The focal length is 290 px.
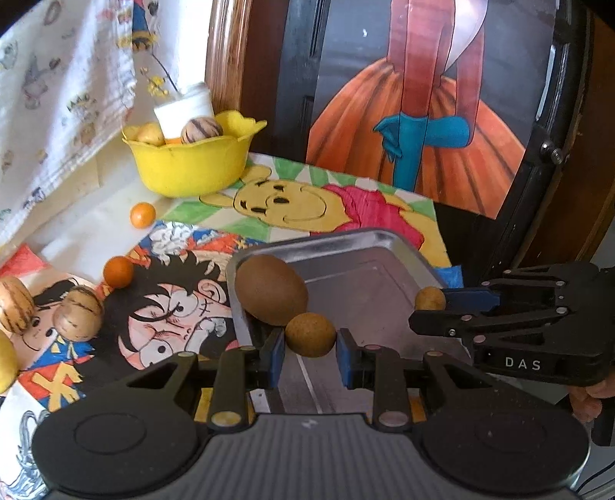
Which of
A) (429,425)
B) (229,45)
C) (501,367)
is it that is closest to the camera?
(429,425)

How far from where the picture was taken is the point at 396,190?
1.589 ft

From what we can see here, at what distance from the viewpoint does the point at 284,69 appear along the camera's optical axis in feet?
1.892

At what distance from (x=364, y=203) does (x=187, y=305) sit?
1.023 feet

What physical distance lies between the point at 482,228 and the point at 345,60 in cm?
61.7

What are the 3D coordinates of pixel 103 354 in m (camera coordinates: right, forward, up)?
(-0.168, 0.178, -0.071)

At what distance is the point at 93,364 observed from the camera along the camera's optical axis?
168 mm

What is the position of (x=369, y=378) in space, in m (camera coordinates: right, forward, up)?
(0.022, 0.100, -0.042)

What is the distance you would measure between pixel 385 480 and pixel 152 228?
35.5 centimetres

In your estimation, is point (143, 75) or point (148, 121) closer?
point (143, 75)

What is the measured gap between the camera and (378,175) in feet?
2.355

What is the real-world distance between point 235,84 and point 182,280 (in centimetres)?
38.4

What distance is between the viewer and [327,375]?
7.98 inches

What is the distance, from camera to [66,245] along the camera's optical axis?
0.870ft

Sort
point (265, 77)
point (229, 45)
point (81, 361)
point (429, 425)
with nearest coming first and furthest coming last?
point (429, 425), point (81, 361), point (229, 45), point (265, 77)

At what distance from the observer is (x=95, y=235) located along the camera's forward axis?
290 millimetres

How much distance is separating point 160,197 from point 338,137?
476mm

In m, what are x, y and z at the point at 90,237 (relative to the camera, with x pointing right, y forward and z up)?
(-0.282, 0.286, 0.039)

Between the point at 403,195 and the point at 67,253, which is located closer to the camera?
the point at 67,253

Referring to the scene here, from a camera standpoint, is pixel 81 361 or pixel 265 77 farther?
pixel 265 77

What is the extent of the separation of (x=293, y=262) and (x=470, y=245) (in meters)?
0.728

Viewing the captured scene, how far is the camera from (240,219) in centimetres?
35.3

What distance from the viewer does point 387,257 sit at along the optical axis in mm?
312
